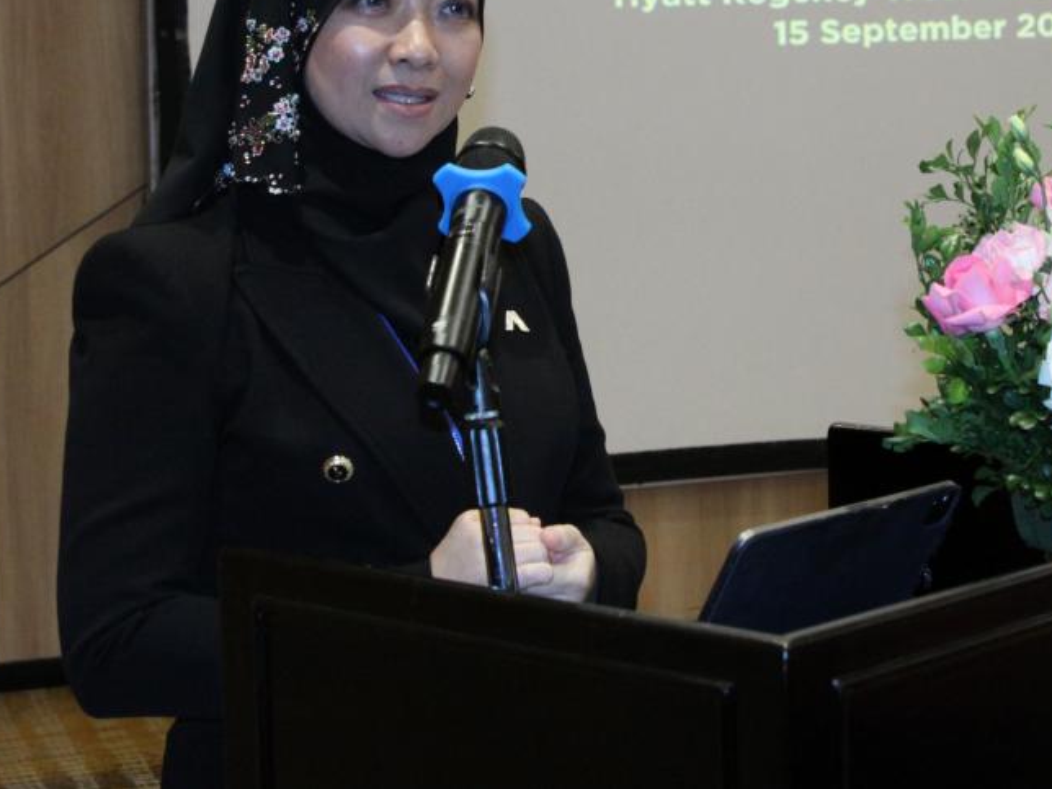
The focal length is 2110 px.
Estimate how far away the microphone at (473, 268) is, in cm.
138.5
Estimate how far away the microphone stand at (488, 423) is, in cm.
139.2
